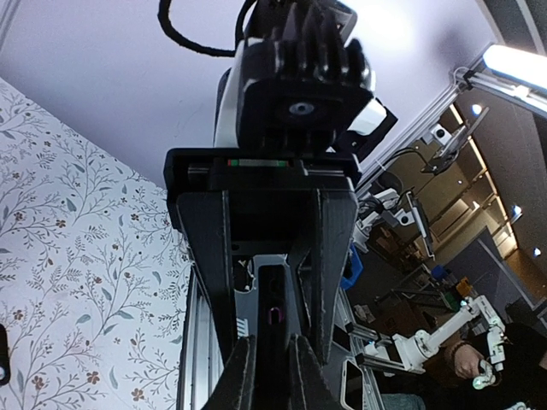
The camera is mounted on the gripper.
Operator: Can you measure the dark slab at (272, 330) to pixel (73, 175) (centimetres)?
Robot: About 55.2cm
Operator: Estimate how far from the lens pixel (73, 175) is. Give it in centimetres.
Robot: About 47.7cm
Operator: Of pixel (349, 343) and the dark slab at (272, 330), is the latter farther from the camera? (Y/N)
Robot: N
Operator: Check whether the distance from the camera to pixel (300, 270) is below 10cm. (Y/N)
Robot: N
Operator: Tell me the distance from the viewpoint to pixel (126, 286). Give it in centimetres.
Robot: About 41.1cm
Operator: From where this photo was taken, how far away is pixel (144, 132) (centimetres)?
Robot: About 63.8cm
